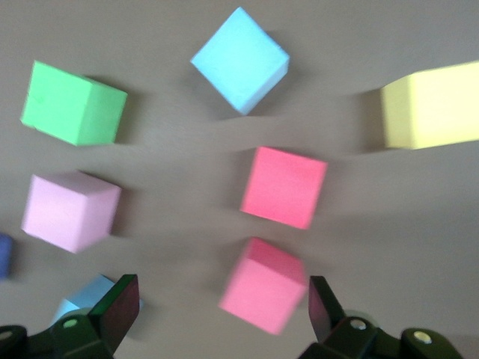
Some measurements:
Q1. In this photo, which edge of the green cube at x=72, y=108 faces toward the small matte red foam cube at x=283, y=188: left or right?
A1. Right

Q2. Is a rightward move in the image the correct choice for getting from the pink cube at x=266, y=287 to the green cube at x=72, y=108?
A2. No

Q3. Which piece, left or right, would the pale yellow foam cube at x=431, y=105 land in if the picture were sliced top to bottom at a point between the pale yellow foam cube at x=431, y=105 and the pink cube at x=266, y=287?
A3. Right

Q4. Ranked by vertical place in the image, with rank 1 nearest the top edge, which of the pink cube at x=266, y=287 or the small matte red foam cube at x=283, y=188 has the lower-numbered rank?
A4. The small matte red foam cube

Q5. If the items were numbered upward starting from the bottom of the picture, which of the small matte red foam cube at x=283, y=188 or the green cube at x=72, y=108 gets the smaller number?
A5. The small matte red foam cube

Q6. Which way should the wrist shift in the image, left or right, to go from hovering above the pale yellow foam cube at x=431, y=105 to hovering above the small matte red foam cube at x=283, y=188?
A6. Left

